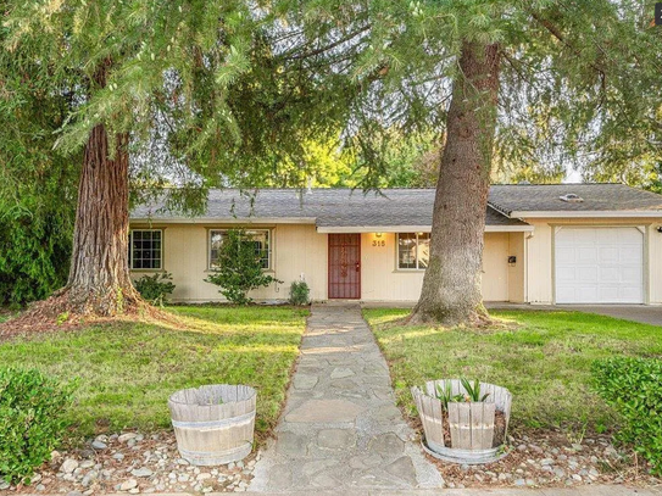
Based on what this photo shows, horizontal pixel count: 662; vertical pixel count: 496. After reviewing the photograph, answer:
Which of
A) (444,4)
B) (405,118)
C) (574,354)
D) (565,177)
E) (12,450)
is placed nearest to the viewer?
(12,450)

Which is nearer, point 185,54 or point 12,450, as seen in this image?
point 12,450

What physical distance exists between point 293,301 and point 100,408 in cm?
842

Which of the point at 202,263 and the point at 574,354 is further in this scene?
the point at 202,263

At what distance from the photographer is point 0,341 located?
619cm

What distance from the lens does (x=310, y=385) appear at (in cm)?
477

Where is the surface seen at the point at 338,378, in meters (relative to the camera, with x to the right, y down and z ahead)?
(0.08, 1.47, 5.04)

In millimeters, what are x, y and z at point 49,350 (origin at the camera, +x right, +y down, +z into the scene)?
(-3763, 1368, 5756)

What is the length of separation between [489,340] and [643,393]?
3895mm

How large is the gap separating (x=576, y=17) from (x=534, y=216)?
289 inches

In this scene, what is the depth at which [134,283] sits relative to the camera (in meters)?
12.0

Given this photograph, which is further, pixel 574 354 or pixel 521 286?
pixel 521 286

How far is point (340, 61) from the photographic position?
714cm

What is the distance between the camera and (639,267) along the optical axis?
40.2 feet

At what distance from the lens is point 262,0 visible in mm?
3673

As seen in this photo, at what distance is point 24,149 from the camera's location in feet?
17.4

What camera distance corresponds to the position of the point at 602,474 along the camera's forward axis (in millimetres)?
2977

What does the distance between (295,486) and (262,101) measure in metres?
6.10

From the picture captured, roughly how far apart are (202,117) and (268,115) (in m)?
2.17

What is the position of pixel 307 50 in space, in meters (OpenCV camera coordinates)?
(-0.38, -3.19, 7.20)

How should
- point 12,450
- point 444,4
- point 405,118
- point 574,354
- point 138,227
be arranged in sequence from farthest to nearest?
point 138,227, point 405,118, point 574,354, point 444,4, point 12,450

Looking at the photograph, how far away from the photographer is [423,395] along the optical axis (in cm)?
316

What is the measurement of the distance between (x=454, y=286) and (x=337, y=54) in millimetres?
4356
